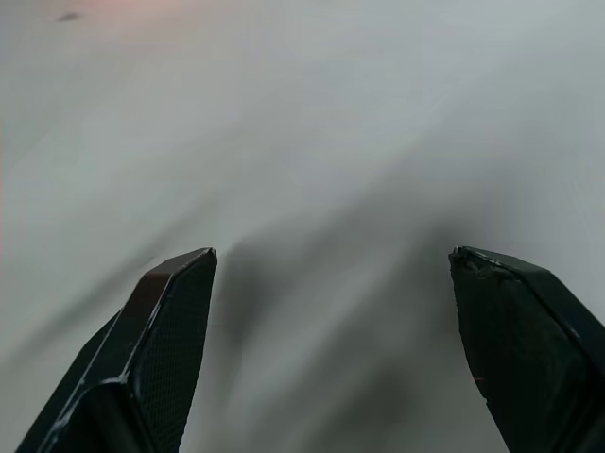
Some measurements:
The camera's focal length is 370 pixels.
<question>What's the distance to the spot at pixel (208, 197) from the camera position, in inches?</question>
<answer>4.9 inches.</answer>
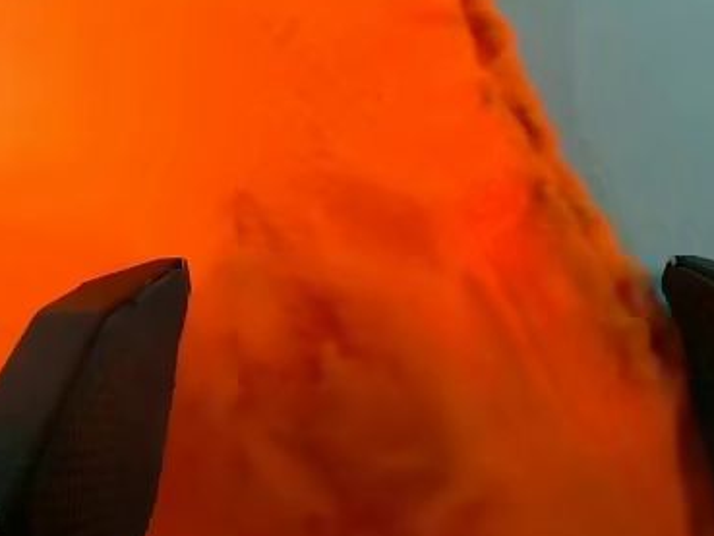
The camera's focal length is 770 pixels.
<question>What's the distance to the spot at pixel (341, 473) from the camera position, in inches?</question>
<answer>3.8 inches.</answer>
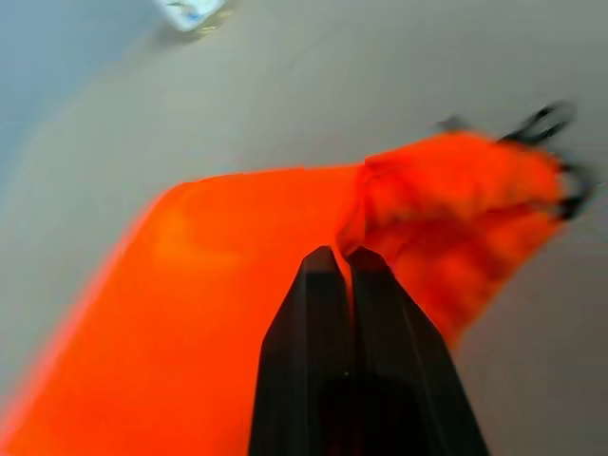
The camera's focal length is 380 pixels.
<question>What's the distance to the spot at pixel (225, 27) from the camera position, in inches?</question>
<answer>14.4 inches.</answer>
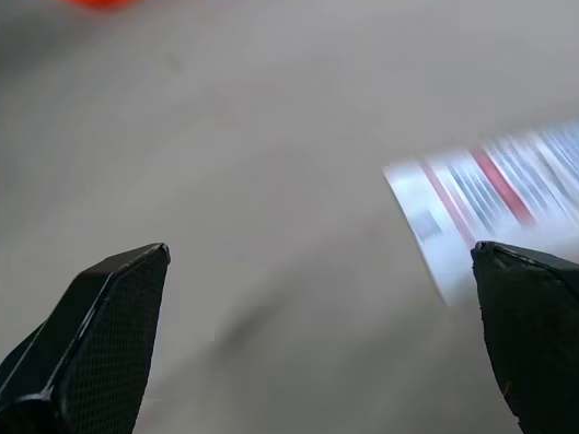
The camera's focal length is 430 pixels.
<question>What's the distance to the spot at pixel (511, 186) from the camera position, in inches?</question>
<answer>6.8 inches.</answer>
